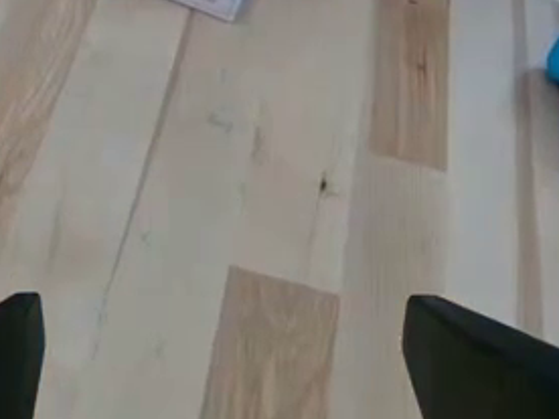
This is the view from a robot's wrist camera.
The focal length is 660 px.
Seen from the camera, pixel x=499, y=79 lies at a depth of 35.7 cm.
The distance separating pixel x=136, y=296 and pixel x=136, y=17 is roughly 14.2 cm.
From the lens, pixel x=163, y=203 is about 26.7 cm away.
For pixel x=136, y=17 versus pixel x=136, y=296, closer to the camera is pixel x=136, y=296.
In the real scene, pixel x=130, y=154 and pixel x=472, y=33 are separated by 20.1 cm, point to point.
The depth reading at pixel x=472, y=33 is 36.8 cm.
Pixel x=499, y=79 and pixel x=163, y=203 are 19.3 cm apart.
